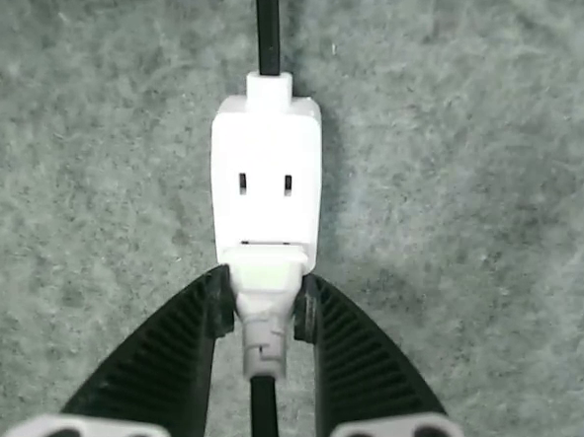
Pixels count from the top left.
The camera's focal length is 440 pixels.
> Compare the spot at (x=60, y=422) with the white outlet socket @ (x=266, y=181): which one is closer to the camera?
The spot at (x=60, y=422).
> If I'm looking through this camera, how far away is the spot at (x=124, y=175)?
14 centimetres.
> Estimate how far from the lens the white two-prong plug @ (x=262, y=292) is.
12 centimetres.
